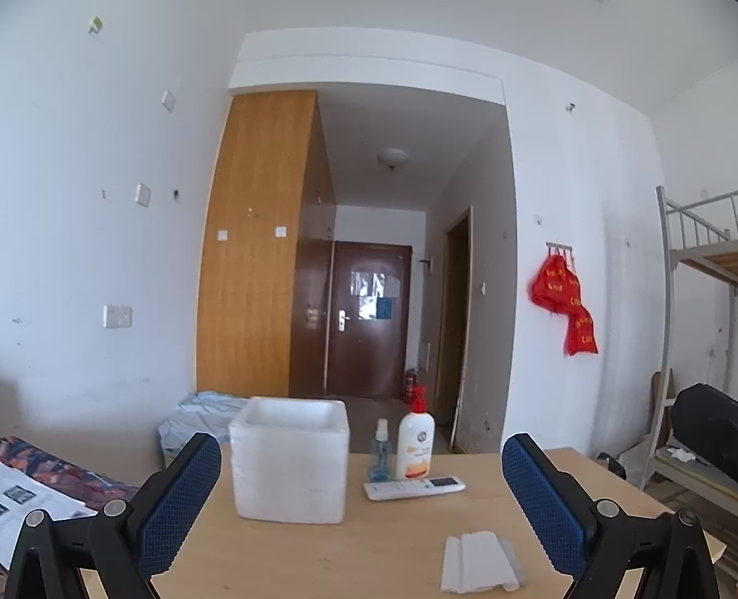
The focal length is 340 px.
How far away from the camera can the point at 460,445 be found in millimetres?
2425

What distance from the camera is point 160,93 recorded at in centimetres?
110.1

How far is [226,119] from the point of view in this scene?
1880 millimetres

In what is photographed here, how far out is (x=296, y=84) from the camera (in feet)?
6.103

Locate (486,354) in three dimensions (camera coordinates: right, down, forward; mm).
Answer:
(804, 358, 2167)

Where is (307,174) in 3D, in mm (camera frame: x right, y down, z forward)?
(-385, -805, 2020)

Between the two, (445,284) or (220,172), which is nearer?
(220,172)

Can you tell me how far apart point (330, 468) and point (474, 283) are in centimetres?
229.7

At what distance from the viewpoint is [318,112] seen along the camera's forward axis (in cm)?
211.8

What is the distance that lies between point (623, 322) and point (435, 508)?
2.126 m

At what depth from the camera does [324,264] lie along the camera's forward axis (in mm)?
3469

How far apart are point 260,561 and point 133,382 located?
1211mm

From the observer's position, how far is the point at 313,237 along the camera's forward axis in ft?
8.166

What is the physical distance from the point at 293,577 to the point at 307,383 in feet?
7.689

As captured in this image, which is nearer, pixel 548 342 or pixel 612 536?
pixel 612 536

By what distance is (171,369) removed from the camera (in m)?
1.508

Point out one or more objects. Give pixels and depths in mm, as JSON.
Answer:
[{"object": "wooden counter", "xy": [304, 586], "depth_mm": 282}, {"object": "open white foam box", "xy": [290, 460], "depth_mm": 424}, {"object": "small spray bottle", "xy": [381, 451], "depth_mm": 597}, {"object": "white remote", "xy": [413, 487], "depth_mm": 538}, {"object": "folded white cloth", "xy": [482, 561], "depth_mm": 312}, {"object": "lotion pump bottle", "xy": [416, 440], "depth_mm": 589}]

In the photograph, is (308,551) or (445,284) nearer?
(308,551)
